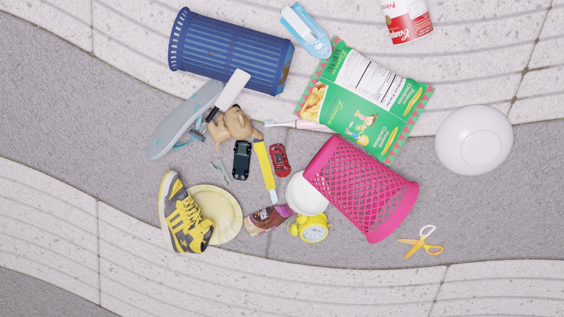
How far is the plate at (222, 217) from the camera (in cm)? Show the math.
Edges: (202, 184), (225, 243)
Real size across the view ≈ 17.2 cm
Size in pixels = √((225 − 202)² + (243 − 184)²) = 63 px
Focal length ≈ 400 px
Distance = focal length × real size ÷ size in pixels = 400 × 17.2 ÷ 63 = 109.2 cm
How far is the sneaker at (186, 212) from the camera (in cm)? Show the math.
Edges: (160, 183), (206, 247)
Real size across the view ≈ 20.2 cm
Size in pixels = √((206 − 160)² + (247 − 183)²) = 79 px
Distance = focal length × real size ÷ size in pixels = 400 × 20.2 ÷ 79 = 102.3 cm
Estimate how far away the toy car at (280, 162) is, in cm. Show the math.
Edges: (275, 143), (284, 177)
Real size across the view ≈ 8.8 cm
Size in pixels = √((284 − 275)² + (177 − 143)²) = 35 px
Distance = focal length × real size ÷ size in pixels = 400 × 8.8 ÷ 35 = 100.6 cm
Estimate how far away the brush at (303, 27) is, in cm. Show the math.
Edges: (284, 7), (329, 57)
Real size across the view ≈ 14.4 cm
Size in pixels = √((329 − 284)² + (57 − 7)²) = 67 px
Distance = focal length × real size ÷ size in pixels = 400 × 14.4 ÷ 67 = 86.0 cm
